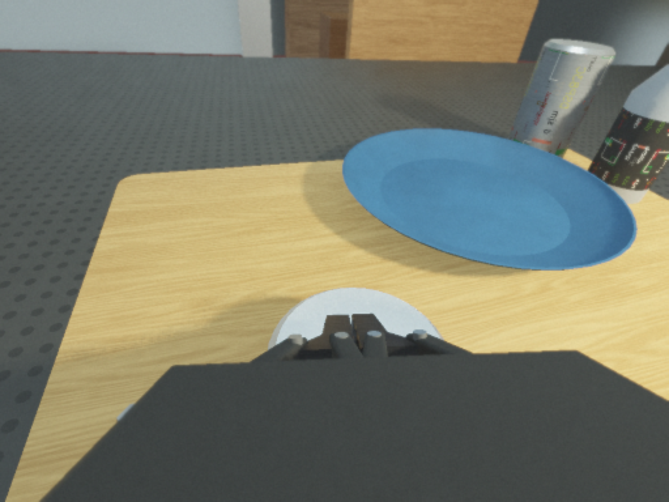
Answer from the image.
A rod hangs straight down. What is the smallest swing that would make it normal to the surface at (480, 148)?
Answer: approx. 28 deg
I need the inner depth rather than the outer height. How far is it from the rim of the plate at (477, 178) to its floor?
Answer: approx. 2.0cm
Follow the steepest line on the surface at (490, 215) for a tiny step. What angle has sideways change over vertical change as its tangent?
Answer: approx. 90 deg
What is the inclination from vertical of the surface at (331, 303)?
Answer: approx. 90 deg
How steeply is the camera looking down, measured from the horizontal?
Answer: approx. 39 deg
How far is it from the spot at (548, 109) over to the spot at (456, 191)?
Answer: approx. 14.6cm
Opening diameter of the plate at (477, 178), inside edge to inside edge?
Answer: approx. 24.3cm
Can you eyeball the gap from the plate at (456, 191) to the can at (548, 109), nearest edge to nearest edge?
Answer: approx. 0.9cm
